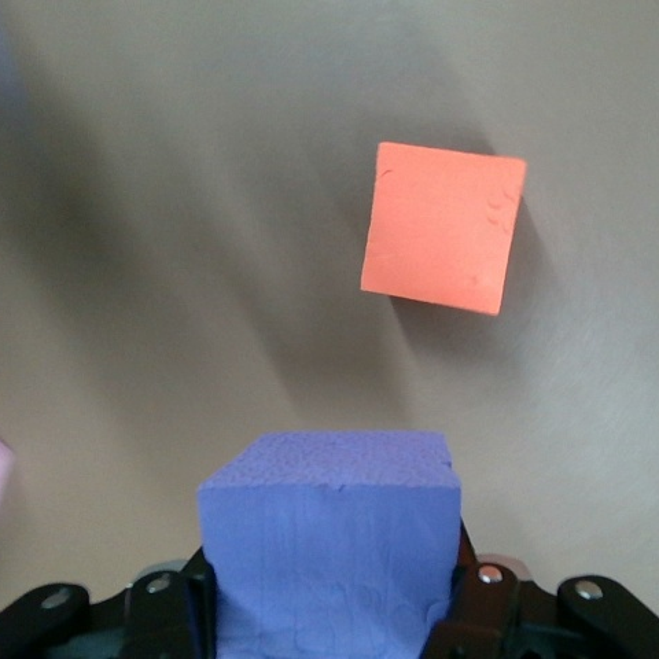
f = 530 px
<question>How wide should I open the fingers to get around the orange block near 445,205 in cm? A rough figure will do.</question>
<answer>6cm</answer>
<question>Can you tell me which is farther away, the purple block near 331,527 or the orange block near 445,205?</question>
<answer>The orange block</answer>
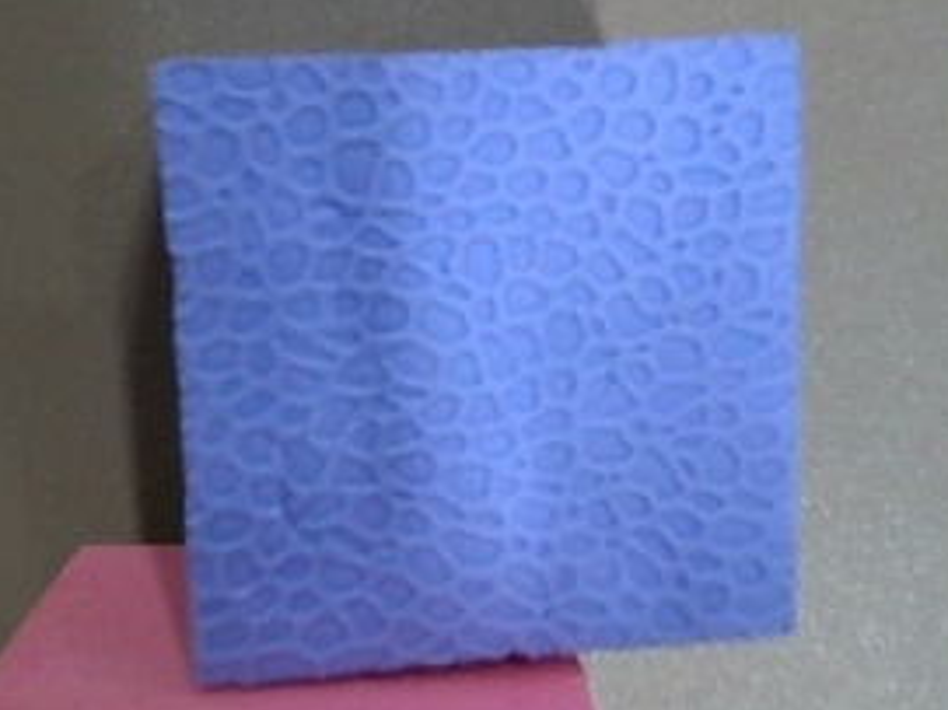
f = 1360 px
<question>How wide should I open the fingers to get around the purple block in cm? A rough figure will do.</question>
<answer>6cm</answer>
